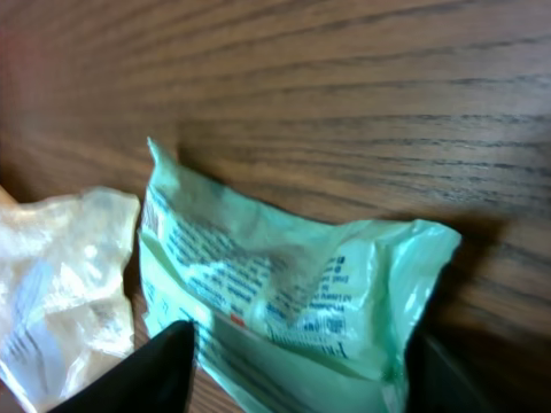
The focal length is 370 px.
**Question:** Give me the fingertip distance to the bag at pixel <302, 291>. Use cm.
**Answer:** 1.4 cm

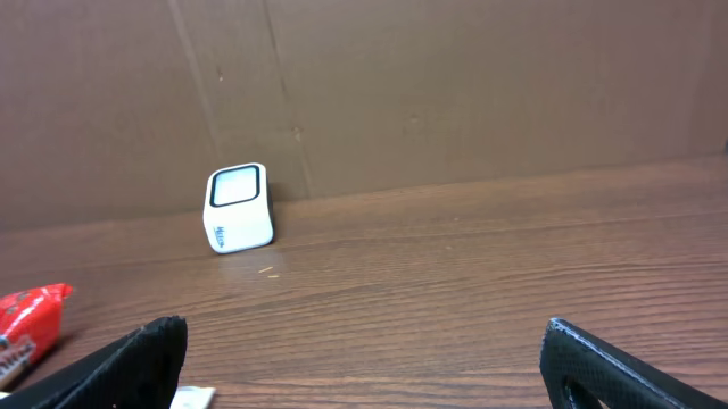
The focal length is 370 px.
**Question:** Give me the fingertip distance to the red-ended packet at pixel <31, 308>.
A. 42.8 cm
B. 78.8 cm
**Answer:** A

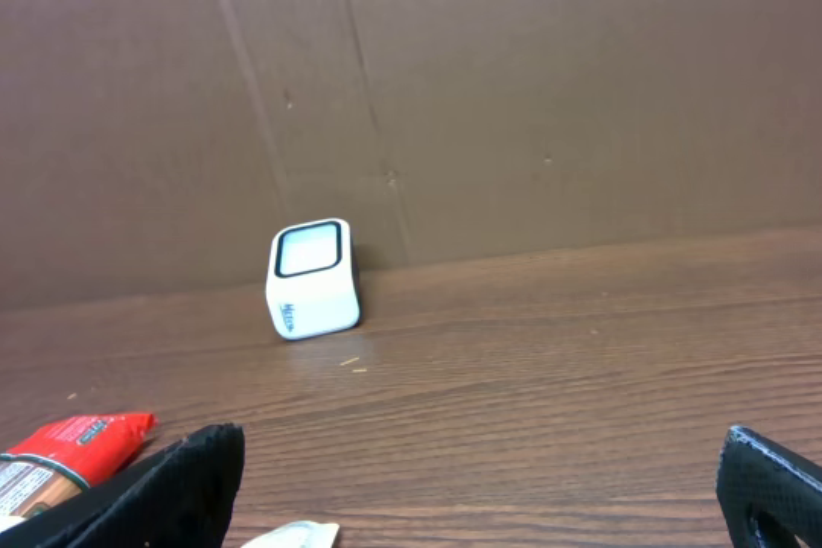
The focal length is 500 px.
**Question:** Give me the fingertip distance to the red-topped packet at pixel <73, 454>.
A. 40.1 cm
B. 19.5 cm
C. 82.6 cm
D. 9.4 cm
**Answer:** A

